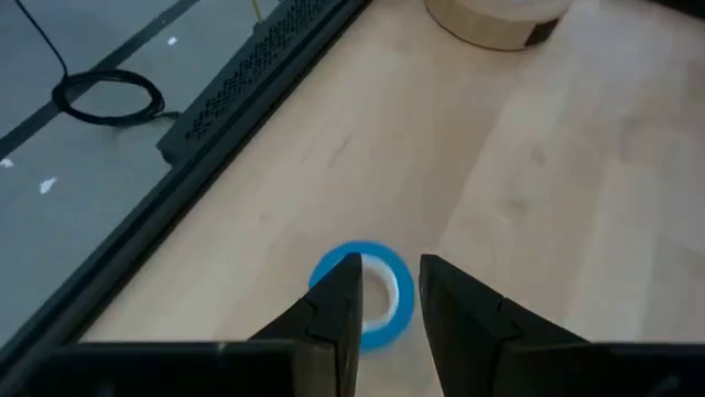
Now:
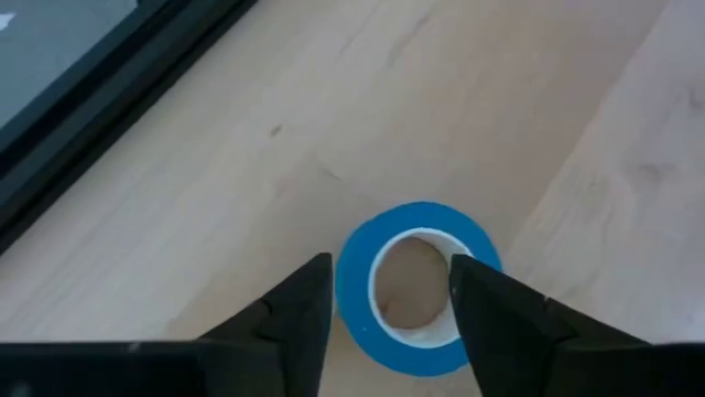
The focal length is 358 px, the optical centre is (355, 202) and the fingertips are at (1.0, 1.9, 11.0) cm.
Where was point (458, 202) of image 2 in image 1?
[385, 239]
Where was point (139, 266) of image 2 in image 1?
[187, 308]
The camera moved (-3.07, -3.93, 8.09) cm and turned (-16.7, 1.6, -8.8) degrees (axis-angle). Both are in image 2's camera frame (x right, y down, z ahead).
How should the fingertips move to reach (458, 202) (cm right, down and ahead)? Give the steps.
In image 1: (385, 239)
Lens distortion: small
Without the rotation = (385, 239) rotated by (16.7, -1.6, 8.8) degrees = (377, 138)
Disparity in x = 377 - 458 = -81 px
Pixels from centre = 377 - 355 = 22 px
Depth = (focal length * move right - pixels from centre * move ahead) / disparity = (358 * (-3.07) - 22 * 8.09) / (-81) = (-1099.06 - 177.98) / (-81) = -1277.04 / (-81) = 15.8 cm
Right of the camera = (x - centre x) * depth / focal length = (458 - 355) * 15.8 / 358 = 4.5 cm
Down from the camera = (y - centre y) * depth / focal length = (202 - 202) * 15.8 / 358 = 0.0 cm
From the fingertips = (right, down, depth) - fingertips = (4.5, 0.0, 15.8) - (1.0, 1.9, 11.0) = (3.5, -1.9, 4.8) cm
Is that point where the fingertips would close? no
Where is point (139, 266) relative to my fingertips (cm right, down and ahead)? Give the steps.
In image 1: (187, 308)
Lens distortion: small
Without the rotation = (187, 308) rotated by (16.7, -1.6, 8.8) degrees = (174, 175)
Disparity in y = 175 - 266 = -91 px
Pixels from centre = 175 - 202 = -27 px
Depth = (focal length * move down - pixels from centre * move ahead) / disparity = (358 * (-3.93) - (-27) * 8.09) / (-91) = (-1406.94 - (-218.43)) / (-91) = -1188.51 / (-91) = 13.1 cm
Right of the camera = (x - centre x) * depth / focal length = (139 - 355) * 13.1 / 358 = -7.9 cm
Down from the camera = (y - centre y) * depth / focal length = (266 - 202) * 13.1 / 358 = 2.3 cm
From the fingertips = (right, down, depth) - fingertips = (-7.9, 2.3, 13.1) - (1.0, 1.9, 11.0) = (-8.9, 0.4, 2.1) cm
Is that point where the fingertips would close? no
